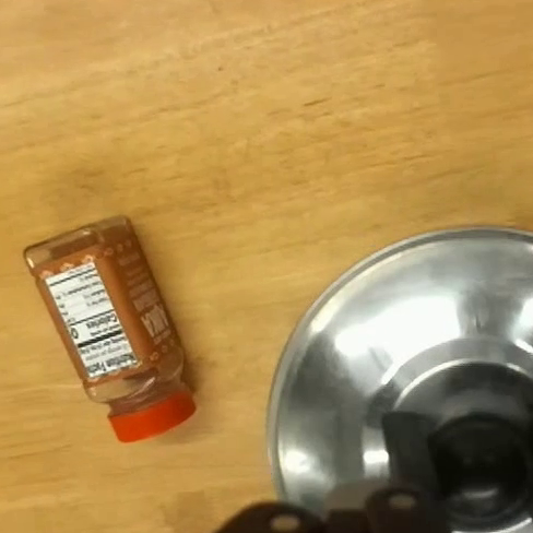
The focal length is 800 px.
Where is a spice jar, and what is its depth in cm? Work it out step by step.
Location: (111, 314)
Edge pixels: (73, 230), (163, 433)
Span in pixels = sqrt((163 - 73)**2 + (433 - 230)**2) = 222 px
Real span ~ 10.6 cm
Distance from the camera = focal length * real span / span in pixels = 800 * 10.6 / 222 = 38.2 cm
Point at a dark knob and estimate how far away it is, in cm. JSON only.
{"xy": [482, 471], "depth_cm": 16.6}
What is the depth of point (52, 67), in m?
0.391
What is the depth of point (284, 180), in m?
0.395
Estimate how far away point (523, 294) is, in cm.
17.6
